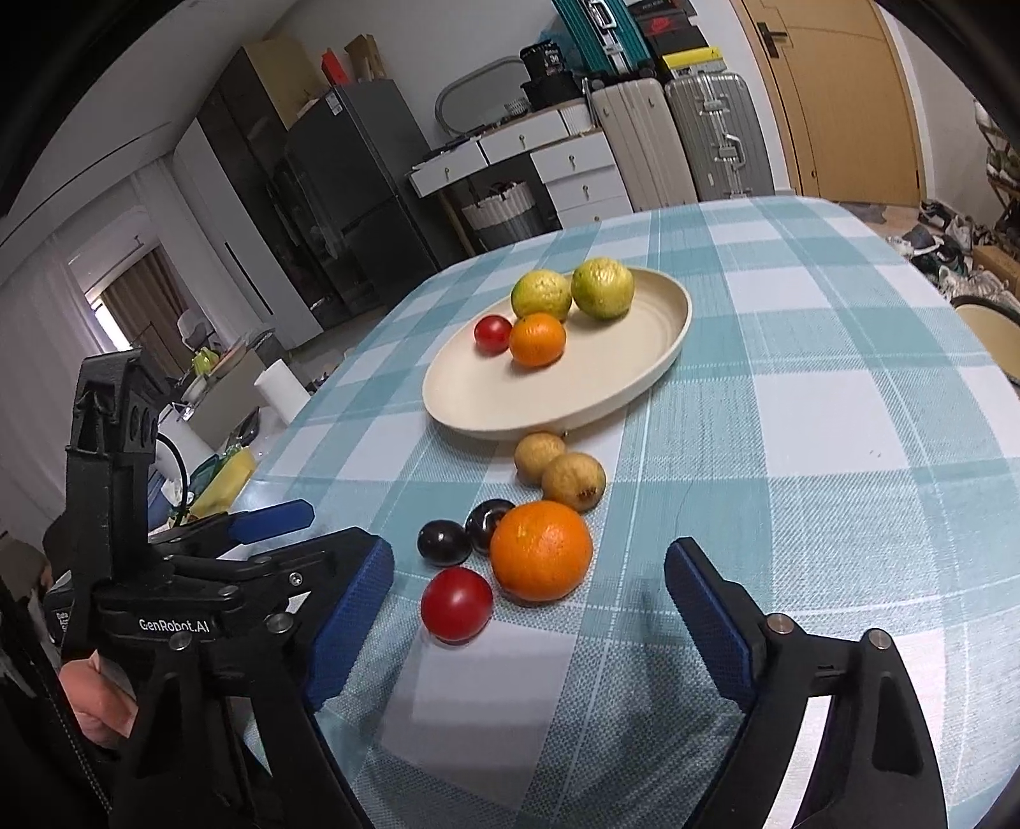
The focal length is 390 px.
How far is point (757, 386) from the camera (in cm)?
18.7
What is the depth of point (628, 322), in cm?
27.2
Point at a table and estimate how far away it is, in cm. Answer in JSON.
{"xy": [829, 415], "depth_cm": 15.4}
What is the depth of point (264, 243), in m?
2.10
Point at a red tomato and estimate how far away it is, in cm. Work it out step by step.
Position in the image: (493, 333)
Endpoints: (488, 357), (494, 315)
Size in the image = sqrt((494 - 488)^2 + (357 - 315)^2) = 42 px
Actual size ≈ 3.4 cm
Distance from the camera = focal length * actual size / size in the image = 390 * 3.4 / 42 = 31.6 cm
